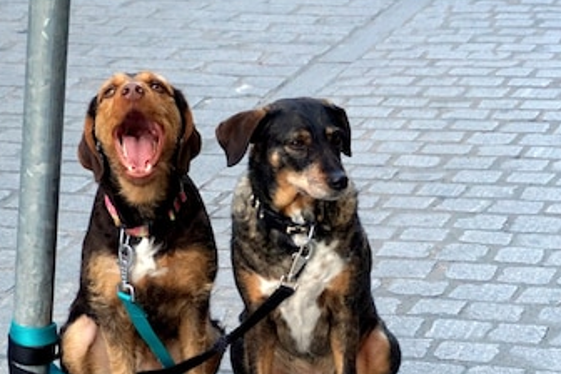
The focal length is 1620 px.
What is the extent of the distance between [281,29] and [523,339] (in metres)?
5.15

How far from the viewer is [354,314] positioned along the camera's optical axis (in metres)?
5.28

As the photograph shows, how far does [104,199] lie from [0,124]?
13.0 ft

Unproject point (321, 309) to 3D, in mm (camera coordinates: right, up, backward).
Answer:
(134, -401, -5302)

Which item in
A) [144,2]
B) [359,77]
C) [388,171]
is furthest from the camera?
[144,2]

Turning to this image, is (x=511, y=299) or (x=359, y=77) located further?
(x=359, y=77)

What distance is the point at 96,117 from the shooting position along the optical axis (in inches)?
207

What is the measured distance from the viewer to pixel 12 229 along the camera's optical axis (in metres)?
7.63

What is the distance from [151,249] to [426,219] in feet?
8.63

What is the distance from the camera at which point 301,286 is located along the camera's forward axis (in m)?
5.24

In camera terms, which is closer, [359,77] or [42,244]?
[42,244]

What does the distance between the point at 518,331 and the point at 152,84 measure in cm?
201

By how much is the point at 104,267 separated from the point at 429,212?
2.76 m

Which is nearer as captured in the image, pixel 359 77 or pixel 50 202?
pixel 50 202

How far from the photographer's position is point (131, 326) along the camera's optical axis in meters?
5.42

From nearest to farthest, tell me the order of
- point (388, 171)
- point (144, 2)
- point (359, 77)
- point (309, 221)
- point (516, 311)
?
1. point (309, 221)
2. point (516, 311)
3. point (388, 171)
4. point (359, 77)
5. point (144, 2)

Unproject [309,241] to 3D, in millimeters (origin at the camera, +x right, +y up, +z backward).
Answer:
(94, -174, -5203)

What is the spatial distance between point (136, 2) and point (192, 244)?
6884 millimetres

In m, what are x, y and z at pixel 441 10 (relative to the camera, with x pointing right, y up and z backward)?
(1.14, 1.24, -11.57)

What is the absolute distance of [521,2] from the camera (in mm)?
11761

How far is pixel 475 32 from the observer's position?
11.0 meters

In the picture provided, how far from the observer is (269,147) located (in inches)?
202

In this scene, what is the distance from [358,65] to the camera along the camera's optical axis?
33.5 ft
